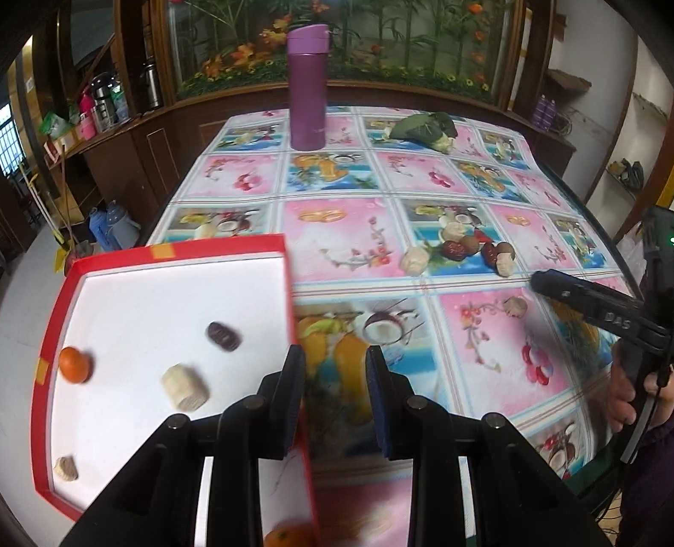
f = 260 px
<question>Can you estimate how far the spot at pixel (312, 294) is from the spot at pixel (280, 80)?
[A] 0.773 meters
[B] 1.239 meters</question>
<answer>[B]</answer>
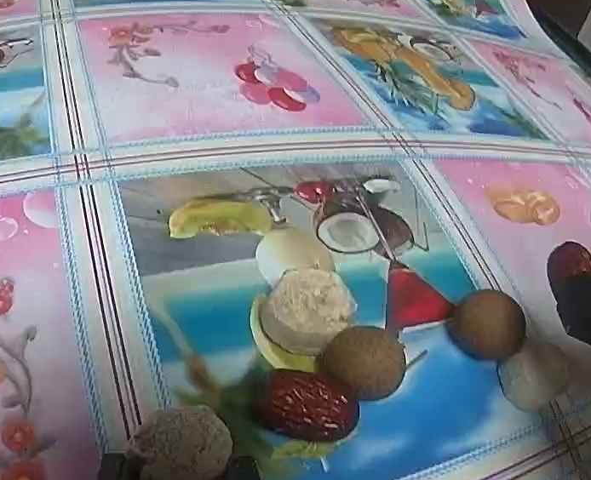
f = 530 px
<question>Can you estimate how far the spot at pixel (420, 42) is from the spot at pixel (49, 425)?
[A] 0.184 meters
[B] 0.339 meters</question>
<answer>[B]</answer>
